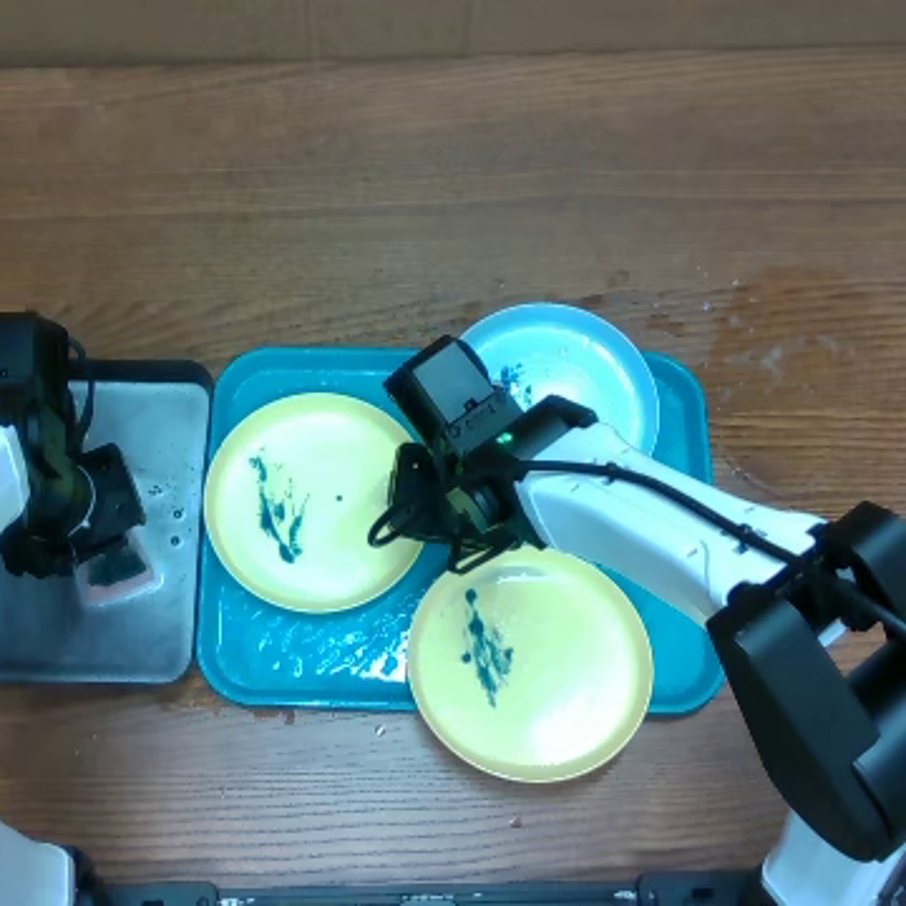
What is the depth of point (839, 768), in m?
0.460
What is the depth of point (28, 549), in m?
0.804
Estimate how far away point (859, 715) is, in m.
0.464
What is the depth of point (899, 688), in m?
0.481
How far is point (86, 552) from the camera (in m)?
0.810
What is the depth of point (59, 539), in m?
0.785
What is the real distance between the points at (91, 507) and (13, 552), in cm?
6.8
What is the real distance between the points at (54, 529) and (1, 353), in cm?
12.5
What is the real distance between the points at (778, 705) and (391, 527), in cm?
38.9
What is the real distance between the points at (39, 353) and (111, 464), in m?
0.116
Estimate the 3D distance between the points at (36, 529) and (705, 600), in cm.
44.1
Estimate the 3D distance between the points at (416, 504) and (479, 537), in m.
0.052
